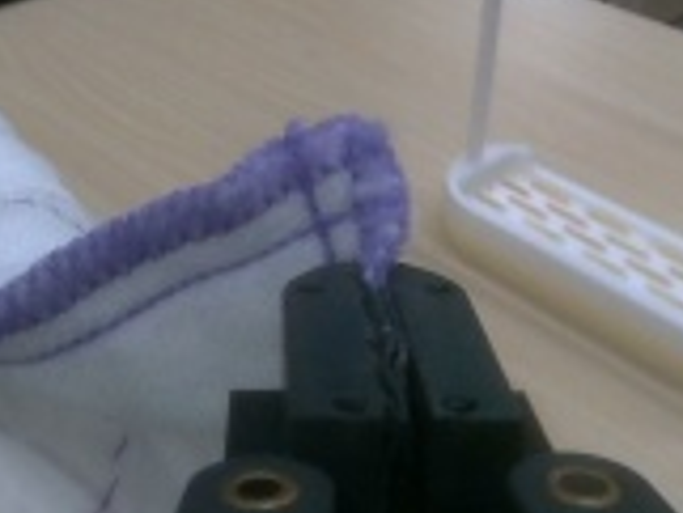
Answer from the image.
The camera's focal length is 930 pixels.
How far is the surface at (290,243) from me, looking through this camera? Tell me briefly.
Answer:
The depth of the surface at (290,243) is 0.115 m.
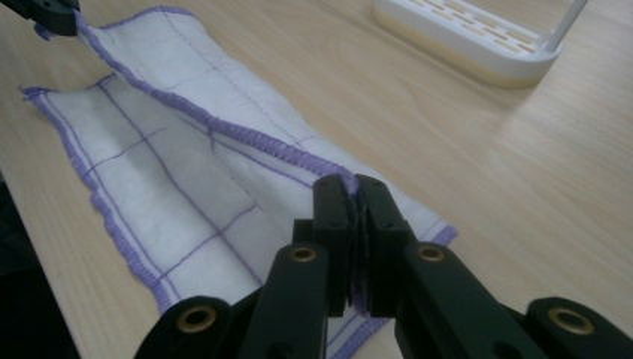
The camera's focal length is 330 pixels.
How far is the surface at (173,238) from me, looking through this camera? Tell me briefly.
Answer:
The depth of the surface at (173,238) is 0.178 m.
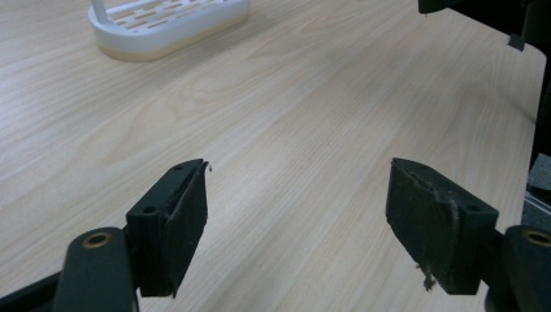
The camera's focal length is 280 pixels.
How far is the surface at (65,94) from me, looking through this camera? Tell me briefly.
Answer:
The depth of the surface at (65,94) is 0.201 m.
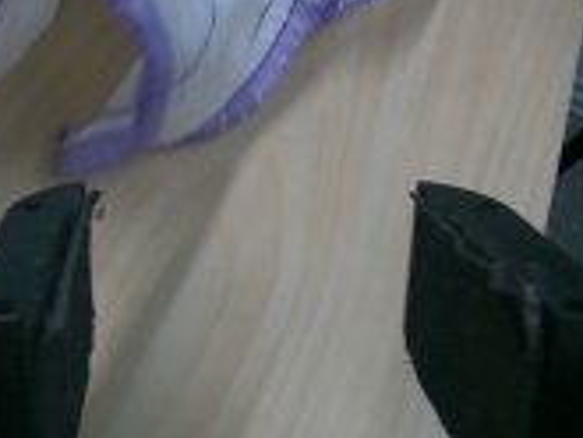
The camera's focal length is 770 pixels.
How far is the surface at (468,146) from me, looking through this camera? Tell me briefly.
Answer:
The depth of the surface at (468,146) is 0.185 m.
